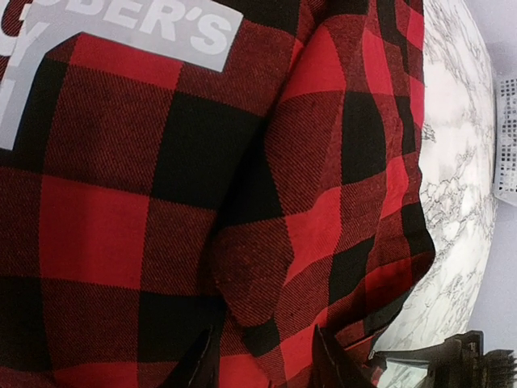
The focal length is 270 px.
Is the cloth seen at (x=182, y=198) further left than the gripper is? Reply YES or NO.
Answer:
YES.
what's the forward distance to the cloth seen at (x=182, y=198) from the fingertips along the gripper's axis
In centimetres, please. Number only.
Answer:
2.0
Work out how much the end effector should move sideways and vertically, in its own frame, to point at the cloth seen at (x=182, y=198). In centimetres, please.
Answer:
left: 2.9, up: 5.0
